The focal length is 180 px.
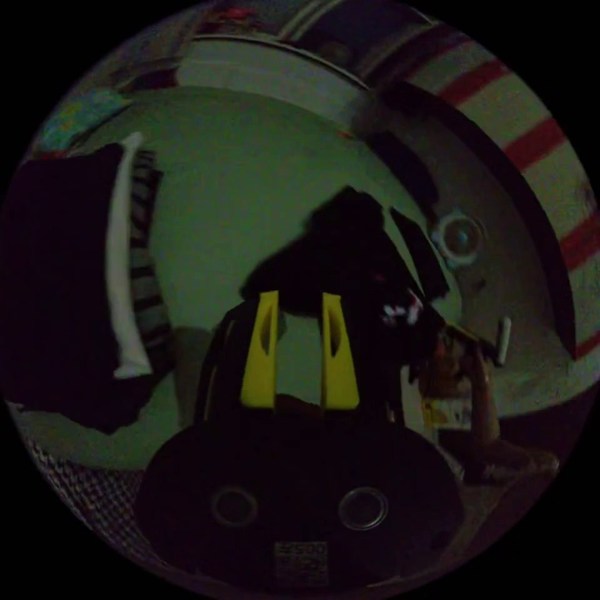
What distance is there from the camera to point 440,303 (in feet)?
3.097

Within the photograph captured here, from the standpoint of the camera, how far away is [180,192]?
368mm

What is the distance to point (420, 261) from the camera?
0.897 metres

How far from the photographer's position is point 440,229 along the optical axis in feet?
3.626
